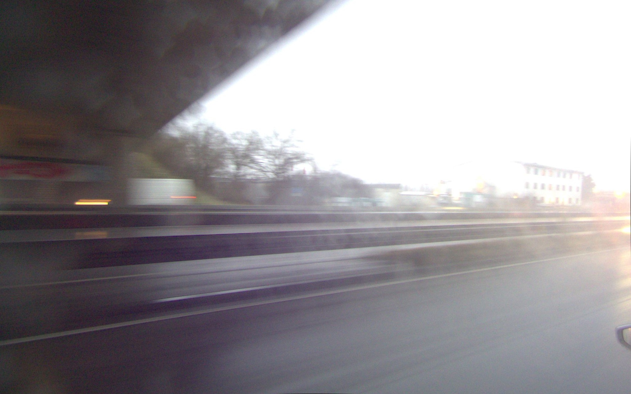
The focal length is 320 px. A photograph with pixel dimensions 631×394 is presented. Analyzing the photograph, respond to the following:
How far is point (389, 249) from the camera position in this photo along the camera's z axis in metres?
8.82

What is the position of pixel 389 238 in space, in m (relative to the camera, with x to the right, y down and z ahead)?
(1.67, 0.87, 7.52)

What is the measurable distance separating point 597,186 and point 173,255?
5760 cm

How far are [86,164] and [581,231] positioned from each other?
36.2m

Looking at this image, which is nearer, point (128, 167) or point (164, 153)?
point (128, 167)

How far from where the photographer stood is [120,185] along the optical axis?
16.6 metres

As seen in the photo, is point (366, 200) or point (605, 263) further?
point (366, 200)

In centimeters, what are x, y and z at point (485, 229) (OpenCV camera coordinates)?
(495, 87, 954)

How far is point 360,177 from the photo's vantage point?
142 feet

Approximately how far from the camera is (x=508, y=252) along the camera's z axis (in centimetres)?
945

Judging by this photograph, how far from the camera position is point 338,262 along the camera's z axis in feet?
25.4

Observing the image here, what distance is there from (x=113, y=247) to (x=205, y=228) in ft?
5.13

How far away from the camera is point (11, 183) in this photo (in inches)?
998

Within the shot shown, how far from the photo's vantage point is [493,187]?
231ft

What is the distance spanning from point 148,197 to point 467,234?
838 inches

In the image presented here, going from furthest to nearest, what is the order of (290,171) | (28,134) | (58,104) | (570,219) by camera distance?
(290,171)
(28,134)
(58,104)
(570,219)

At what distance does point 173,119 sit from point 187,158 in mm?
17539

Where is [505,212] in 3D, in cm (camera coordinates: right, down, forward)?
(603, 40, 1038)

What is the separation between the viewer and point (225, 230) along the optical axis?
6249 mm

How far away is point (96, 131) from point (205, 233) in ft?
52.7

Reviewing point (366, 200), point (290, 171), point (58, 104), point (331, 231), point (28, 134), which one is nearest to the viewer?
point (331, 231)

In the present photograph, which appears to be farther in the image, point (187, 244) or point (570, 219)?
point (570, 219)

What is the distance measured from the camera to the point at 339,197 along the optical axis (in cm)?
3552
